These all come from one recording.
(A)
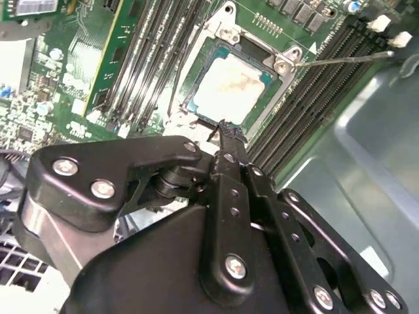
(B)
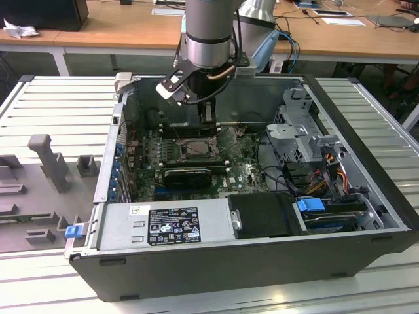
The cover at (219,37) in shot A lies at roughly 173 mm from the camera.
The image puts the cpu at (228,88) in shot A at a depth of 189 mm.
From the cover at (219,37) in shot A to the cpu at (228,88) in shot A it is 35 mm.
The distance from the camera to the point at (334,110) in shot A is 208 mm.
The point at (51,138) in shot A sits 219 mm from the camera.
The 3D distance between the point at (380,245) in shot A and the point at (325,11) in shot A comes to 148 mm.
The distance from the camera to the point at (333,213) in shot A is 180 mm.
